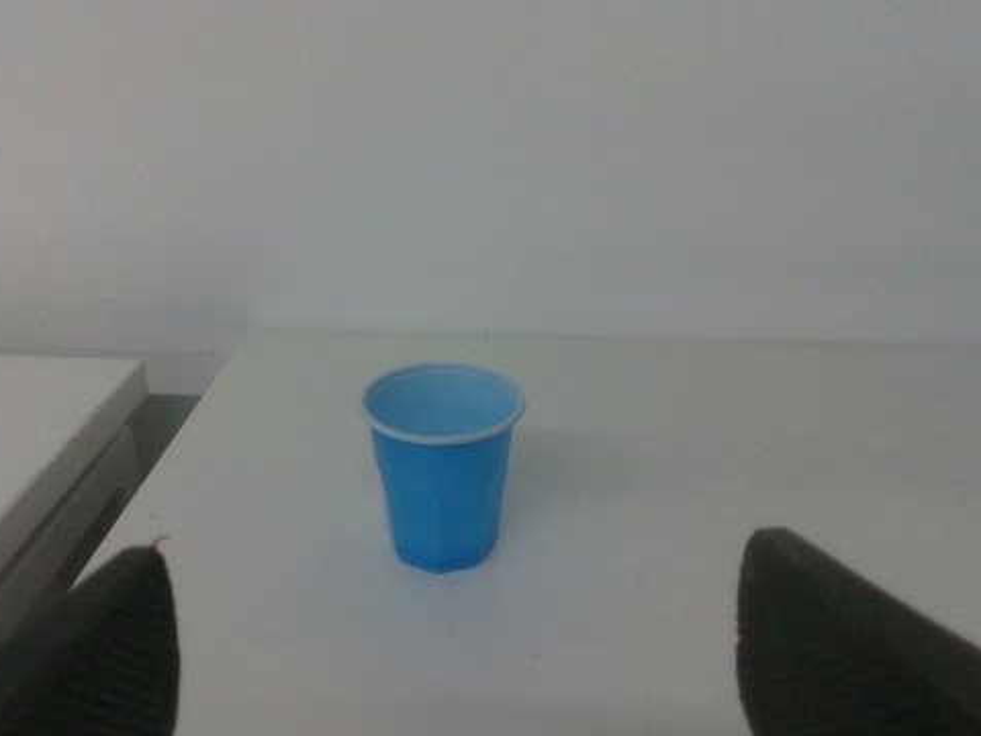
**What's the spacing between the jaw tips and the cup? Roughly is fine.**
approx. 25 cm

